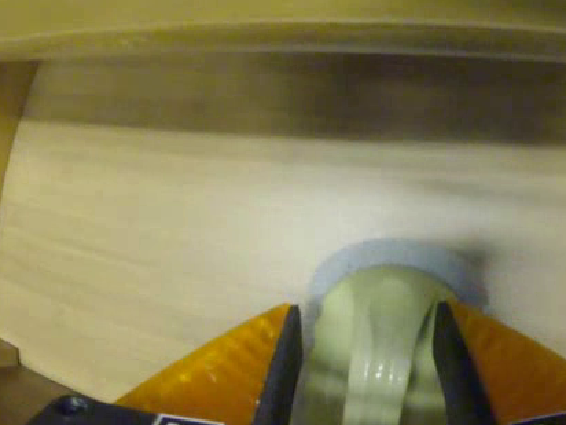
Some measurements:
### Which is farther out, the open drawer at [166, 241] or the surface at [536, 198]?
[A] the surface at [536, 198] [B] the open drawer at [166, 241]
B

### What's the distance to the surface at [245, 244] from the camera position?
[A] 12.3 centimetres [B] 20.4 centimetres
B

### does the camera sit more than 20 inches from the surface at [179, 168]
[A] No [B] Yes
A

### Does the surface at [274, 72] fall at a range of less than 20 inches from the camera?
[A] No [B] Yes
B

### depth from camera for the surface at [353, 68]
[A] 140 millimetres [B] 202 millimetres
B

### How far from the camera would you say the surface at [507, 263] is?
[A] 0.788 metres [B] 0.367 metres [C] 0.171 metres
C

